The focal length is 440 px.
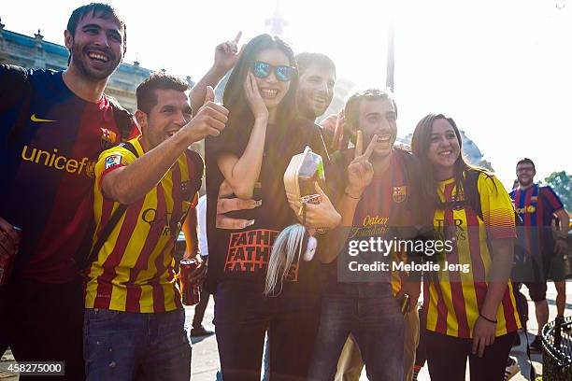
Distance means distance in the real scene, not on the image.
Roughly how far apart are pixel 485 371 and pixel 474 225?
2.89ft

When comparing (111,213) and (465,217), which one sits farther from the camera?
(465,217)

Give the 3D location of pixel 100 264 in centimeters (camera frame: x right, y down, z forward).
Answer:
(-90, 36, 215)

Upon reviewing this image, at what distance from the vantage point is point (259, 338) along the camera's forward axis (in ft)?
7.04

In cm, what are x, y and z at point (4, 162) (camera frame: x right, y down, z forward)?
(-150, -15, 234)

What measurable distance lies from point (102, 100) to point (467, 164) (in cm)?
240

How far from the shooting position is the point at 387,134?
9.02ft

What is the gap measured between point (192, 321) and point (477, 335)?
5.22 metres

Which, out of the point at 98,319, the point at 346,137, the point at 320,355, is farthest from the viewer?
the point at 346,137

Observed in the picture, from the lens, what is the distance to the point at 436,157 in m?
2.95

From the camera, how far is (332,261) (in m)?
2.54

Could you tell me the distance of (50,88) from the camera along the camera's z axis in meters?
2.54

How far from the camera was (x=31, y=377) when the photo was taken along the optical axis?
231 cm

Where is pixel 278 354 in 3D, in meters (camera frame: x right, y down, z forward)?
(-0.04, 0.83, 2.22)

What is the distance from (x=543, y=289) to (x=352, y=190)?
507cm

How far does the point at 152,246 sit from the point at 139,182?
18.9 inches

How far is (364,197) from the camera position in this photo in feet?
9.00

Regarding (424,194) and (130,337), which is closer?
(130,337)

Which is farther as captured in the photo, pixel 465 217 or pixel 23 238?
pixel 465 217

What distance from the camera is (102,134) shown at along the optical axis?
2.59 m

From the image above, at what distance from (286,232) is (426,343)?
4.71ft

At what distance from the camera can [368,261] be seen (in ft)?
8.71

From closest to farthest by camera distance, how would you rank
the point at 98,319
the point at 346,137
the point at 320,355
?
the point at 98,319
the point at 320,355
the point at 346,137
